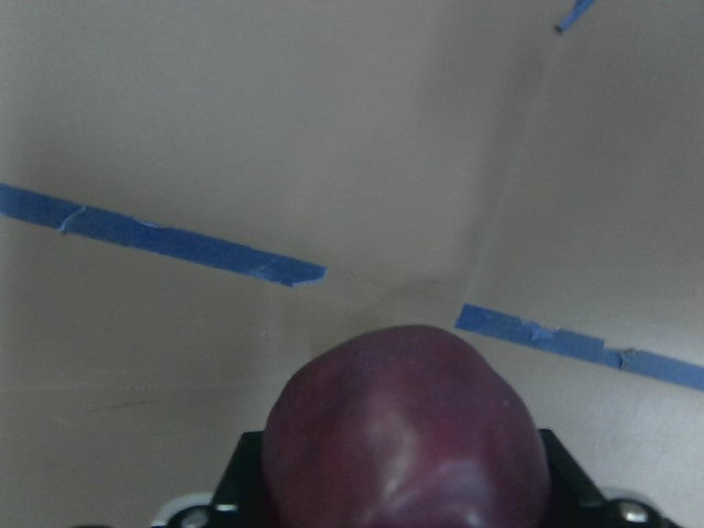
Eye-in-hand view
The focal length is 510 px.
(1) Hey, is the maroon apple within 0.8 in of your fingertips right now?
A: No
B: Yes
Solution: A: No
